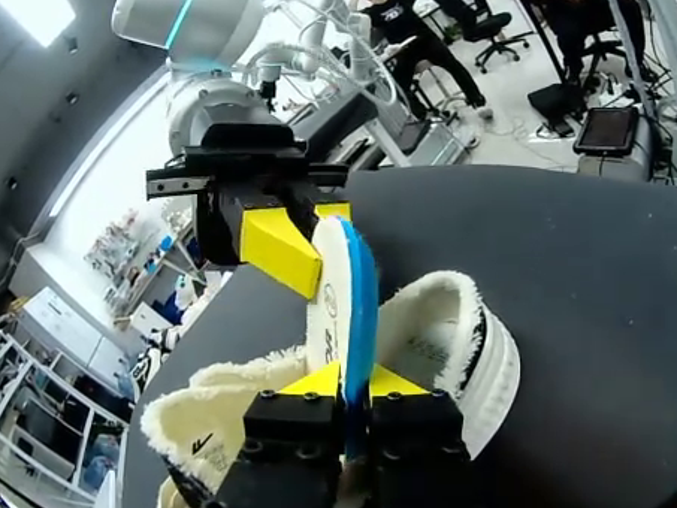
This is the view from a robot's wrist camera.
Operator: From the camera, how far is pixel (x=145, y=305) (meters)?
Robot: Approximately 3.268 m
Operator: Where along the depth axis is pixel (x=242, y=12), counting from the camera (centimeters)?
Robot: Approximately 24.2 cm
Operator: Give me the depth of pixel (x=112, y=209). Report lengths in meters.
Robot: Approximately 3.568 m
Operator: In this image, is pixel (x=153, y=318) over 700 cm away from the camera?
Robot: No
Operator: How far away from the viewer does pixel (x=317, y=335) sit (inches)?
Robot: Approximately 4.9 in
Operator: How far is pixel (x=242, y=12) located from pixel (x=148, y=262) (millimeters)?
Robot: Approximately 4466 mm
